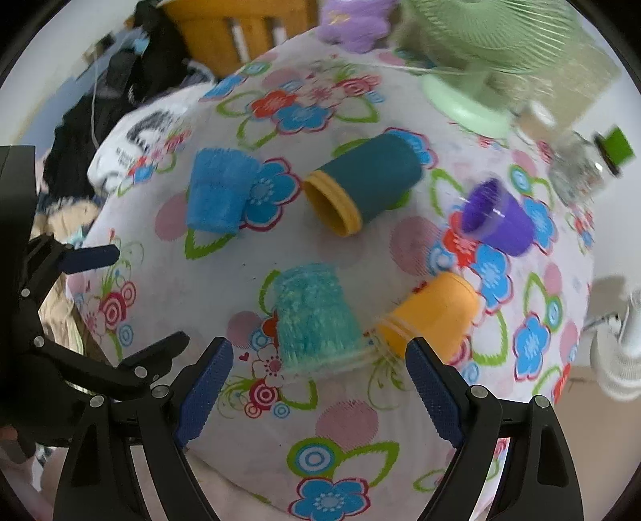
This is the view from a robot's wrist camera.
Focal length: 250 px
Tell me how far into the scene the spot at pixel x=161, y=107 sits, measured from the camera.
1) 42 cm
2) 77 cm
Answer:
1) 42 cm
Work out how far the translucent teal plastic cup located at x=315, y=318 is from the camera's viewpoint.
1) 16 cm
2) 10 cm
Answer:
1) 16 cm
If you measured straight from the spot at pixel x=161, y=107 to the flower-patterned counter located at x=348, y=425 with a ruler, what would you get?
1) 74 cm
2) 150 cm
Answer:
1) 74 cm
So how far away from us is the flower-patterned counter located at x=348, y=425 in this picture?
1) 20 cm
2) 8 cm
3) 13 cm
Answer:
1) 20 cm
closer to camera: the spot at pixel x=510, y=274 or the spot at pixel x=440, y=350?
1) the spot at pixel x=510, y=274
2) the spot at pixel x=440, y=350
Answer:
2) the spot at pixel x=440, y=350
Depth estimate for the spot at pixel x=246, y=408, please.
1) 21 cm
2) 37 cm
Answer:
1) 21 cm
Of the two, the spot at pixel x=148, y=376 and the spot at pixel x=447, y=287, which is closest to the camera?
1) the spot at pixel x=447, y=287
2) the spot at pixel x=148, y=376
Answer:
2) the spot at pixel x=148, y=376
